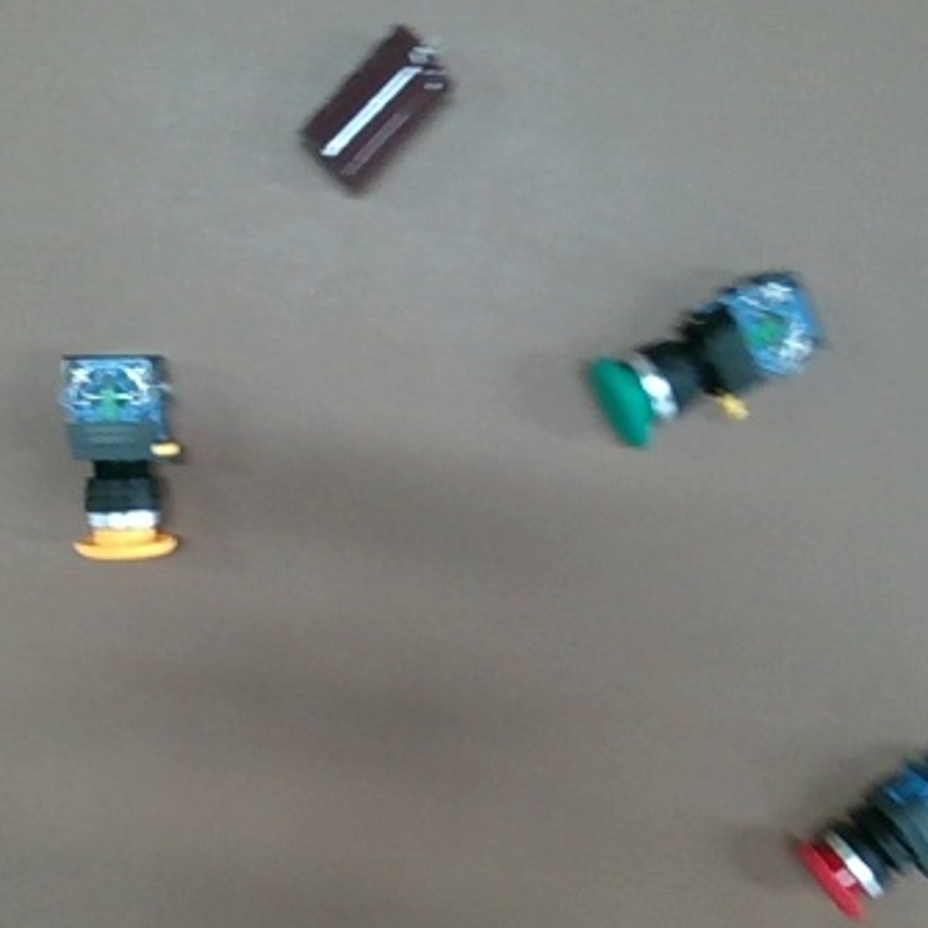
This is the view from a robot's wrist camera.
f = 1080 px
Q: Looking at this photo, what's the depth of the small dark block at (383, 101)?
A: 37.7 centimetres
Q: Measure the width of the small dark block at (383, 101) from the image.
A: 3.0 centimetres
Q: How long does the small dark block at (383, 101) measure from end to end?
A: 5.4 centimetres
